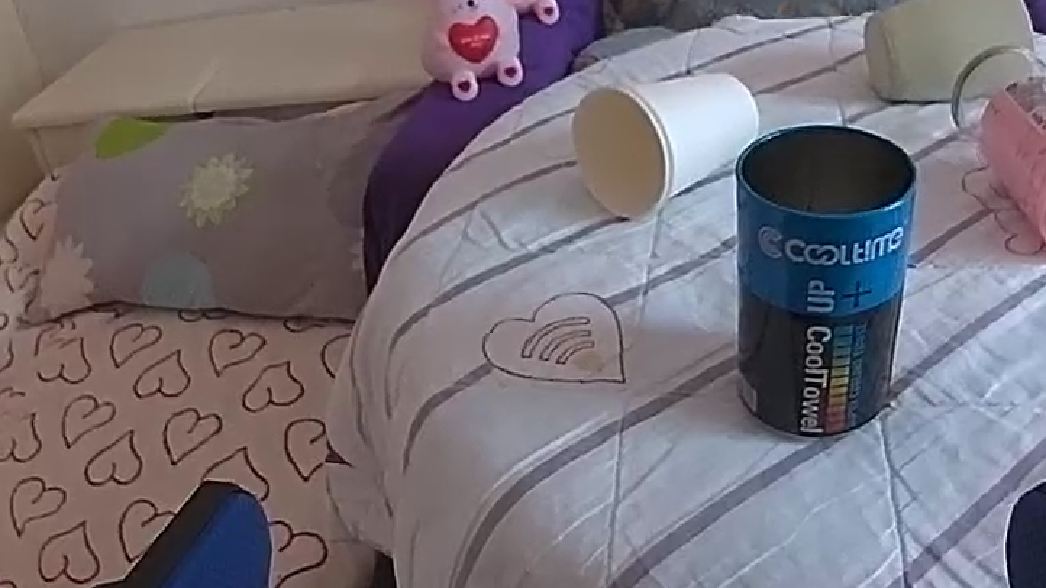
Question: Moving the blue tin cup near <823, 283> and the green cup near <946, 41> only sideways so that one eclipses the other as seen from the camera, which does the eclipsing, the blue tin cup near <823, 283> or the green cup near <946, 41>?
Answer: the blue tin cup

Question: For the white cup near <664, 142> and the blue tin cup near <823, 283> to be equally far from the camera by moving only the blue tin cup near <823, 283>, should the blue tin cup near <823, 283> go toward the camera or away from the camera?
Answer: away from the camera

Question: If a cover slid in from the right edge of the image, would the green cup near <946, 41> be hidden after or before the white cup near <664, 142>?
Answer: before

Question: Suppose the picture is shown in a mirror. Does the blue tin cup near <823, 283> then appear on the right?
Answer: no

Question: If a plate must go to the left of both the white cup near <664, 142> and the blue tin cup near <823, 283> in the image, which one must it go beside, the blue tin cup near <823, 283> or the white cup near <664, 142>?
Answer: the white cup

Question: If air were blown at the green cup near <946, 41> from the photo's middle outward, which way would the green cup near <946, 41> be pushed, left or right?
Answer: right

